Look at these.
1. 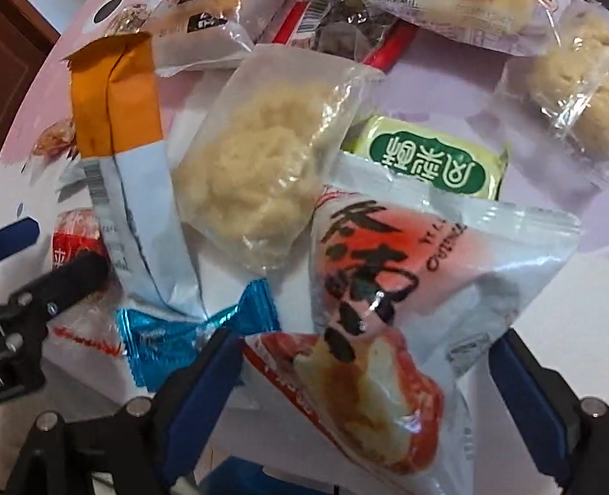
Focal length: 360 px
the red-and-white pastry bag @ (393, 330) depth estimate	7.3 cm
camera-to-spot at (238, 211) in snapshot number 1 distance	12.7 cm
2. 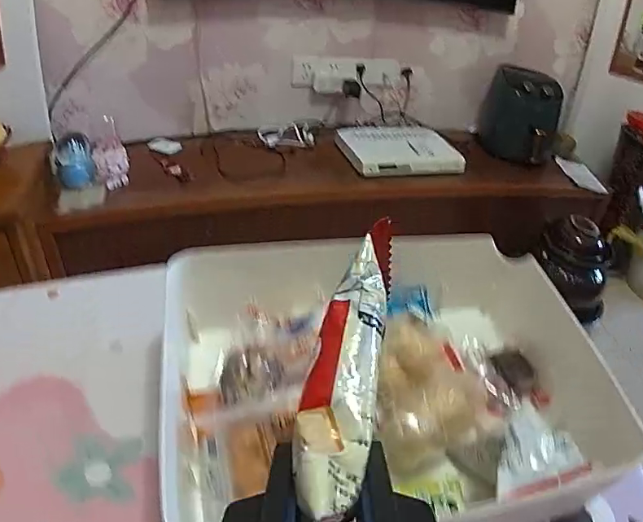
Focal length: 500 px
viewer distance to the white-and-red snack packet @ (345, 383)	10.6 cm
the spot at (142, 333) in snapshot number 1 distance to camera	13.6 cm
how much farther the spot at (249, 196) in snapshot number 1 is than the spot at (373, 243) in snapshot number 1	3.9 cm
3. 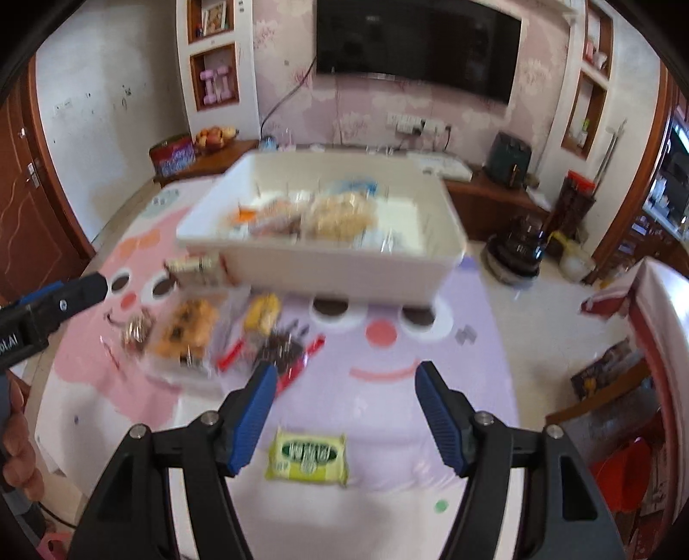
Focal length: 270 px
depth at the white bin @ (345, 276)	26.1 cm
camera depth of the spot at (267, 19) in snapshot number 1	16.8 cm
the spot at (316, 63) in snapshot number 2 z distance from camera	144.2 cm
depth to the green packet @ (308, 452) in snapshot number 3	18.1 cm
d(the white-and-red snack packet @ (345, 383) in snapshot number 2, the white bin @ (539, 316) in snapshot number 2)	35.1 cm
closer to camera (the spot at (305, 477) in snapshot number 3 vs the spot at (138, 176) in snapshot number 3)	The spot at (305, 477) in snapshot number 3
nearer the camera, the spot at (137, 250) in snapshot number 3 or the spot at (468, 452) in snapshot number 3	The spot at (468, 452) in snapshot number 3
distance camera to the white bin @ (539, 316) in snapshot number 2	40.4 cm
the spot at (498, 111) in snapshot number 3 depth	106.2 cm
